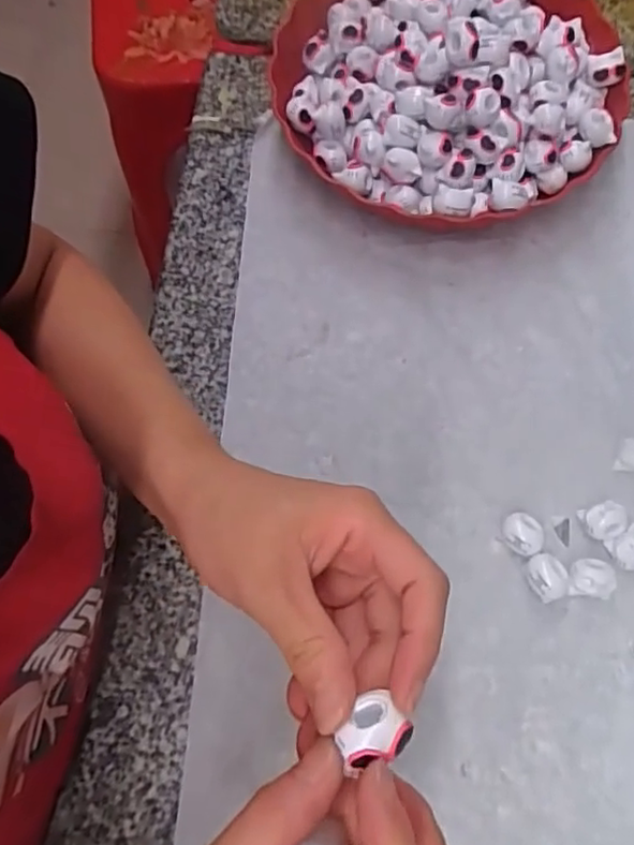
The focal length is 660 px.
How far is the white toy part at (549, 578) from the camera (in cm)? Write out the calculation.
Edges: (545, 552), (545, 604)
Real size: about 3.0 cm
Size in pixels = 604 - 552 = 52 px
Distance from the camera = focal length * real size / size in pixels = 660 * 3.0 / 52 = 38.1 cm
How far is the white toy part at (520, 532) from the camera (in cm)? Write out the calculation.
Edges: (522, 512), (523, 557)
Real size: about 2.7 cm
Size in pixels = sqrt((523 - 522)^2 + (557 - 512)^2) = 45 px
Distance from the camera = focal length * real size / size in pixels = 660 * 2.7 / 45 = 39.6 cm
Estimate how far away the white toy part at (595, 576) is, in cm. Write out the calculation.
Edges: (568, 579), (616, 579)
Real size: about 2.7 cm
Size in pixels = 616 - 568 = 48 px
Distance from the camera = focal length * real size / size in pixels = 660 * 2.7 / 48 = 37.1 cm
